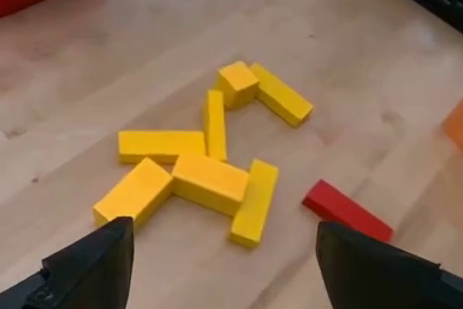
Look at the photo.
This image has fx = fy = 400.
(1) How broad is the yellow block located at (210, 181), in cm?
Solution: 3.7 cm
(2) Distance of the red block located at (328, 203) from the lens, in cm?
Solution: 33.8 cm
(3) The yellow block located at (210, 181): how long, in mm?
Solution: 60 mm
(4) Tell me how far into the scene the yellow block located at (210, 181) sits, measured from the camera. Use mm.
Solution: 314 mm
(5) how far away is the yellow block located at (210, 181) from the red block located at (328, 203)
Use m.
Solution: 0.108 m
